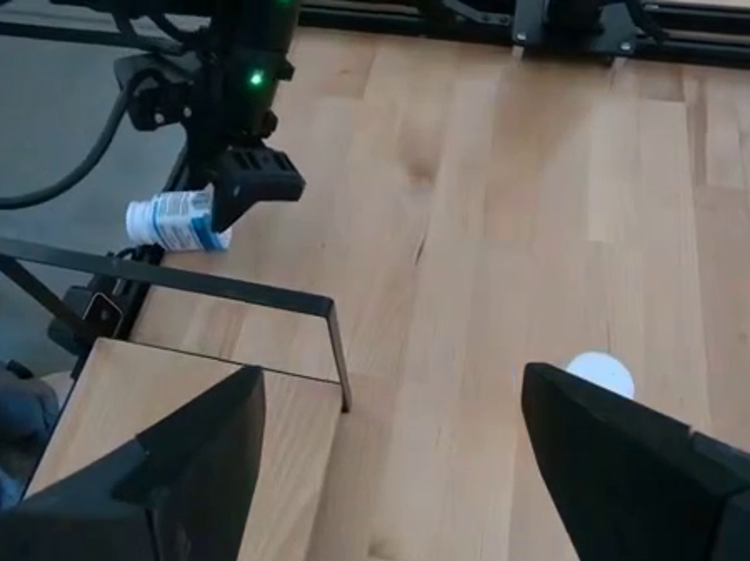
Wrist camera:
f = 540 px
How far from the tips of my gripper is the black frame rail at x=5, y=252? Roughly is fine.
Answer: 27 cm
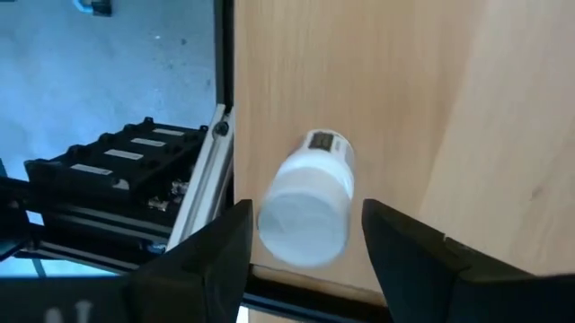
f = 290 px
How far from the tips of my gripper is the white bottle? Roughly is fine.
Answer: 4 cm
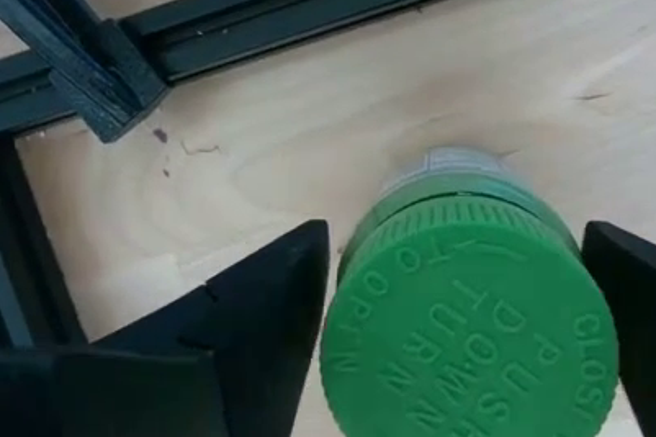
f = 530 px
How far from the tips of my gripper is the green medicine bottle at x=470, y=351? Roughly is fine.
Answer: 4 cm
